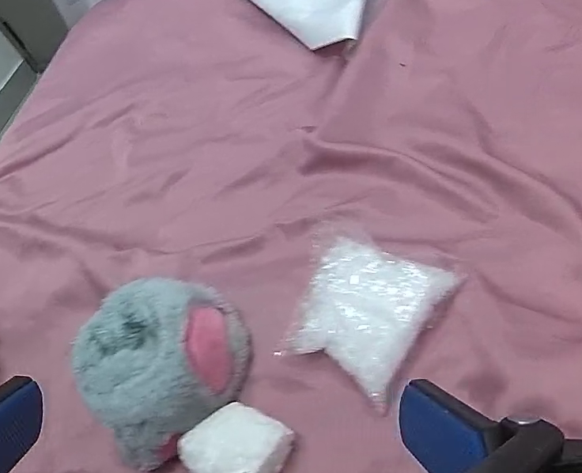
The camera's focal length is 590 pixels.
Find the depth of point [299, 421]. 11.2 inches
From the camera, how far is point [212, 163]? 16.5 inches
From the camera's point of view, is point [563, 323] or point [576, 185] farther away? Point [576, 185]
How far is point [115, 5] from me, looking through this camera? 24.6 inches
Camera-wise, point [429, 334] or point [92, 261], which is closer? Point [429, 334]
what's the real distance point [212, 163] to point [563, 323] 10.4 inches
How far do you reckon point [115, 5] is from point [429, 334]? 21.2 inches
